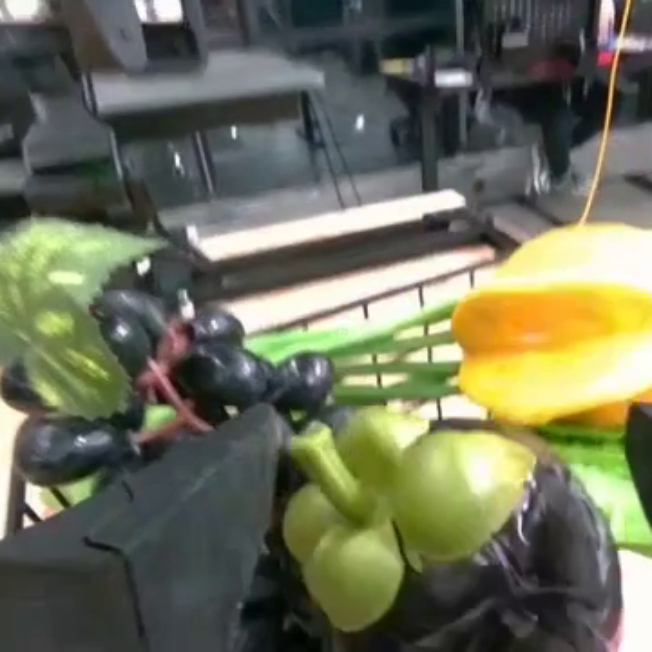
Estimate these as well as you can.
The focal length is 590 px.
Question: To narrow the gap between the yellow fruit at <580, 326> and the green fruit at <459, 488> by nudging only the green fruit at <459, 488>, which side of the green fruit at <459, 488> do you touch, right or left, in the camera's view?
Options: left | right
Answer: left

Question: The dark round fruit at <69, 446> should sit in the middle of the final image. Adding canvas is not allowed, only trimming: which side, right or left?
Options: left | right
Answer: right

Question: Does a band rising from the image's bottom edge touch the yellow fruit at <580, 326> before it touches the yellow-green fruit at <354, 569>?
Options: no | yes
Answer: no

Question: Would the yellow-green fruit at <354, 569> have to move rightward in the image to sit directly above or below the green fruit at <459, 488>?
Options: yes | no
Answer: yes

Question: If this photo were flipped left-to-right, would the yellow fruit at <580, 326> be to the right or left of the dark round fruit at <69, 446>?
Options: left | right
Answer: left

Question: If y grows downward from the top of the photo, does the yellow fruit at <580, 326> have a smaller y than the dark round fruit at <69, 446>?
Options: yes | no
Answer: yes

